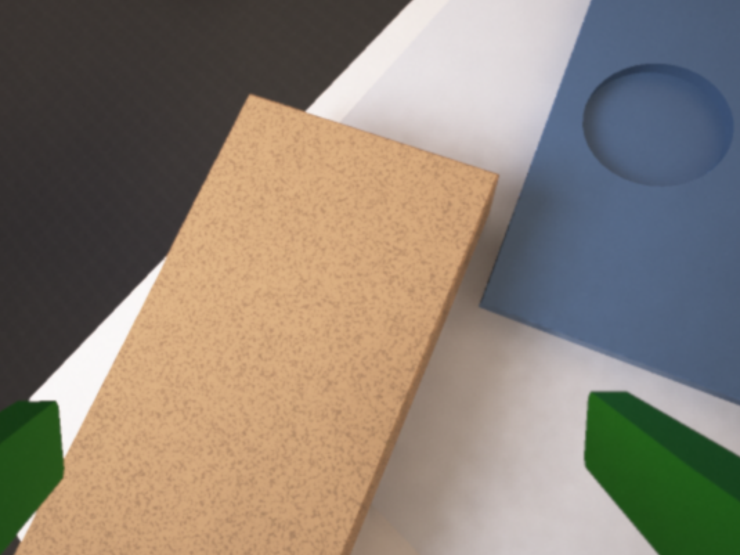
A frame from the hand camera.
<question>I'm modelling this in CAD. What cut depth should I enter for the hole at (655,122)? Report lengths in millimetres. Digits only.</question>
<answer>6</answer>
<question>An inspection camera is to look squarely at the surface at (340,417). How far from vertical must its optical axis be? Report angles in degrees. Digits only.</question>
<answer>0</answer>
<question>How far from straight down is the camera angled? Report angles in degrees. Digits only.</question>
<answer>14</answer>
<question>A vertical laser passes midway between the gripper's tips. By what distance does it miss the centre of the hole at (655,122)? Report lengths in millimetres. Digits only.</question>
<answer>142</answer>
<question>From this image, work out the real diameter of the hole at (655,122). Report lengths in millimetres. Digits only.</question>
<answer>49</answer>
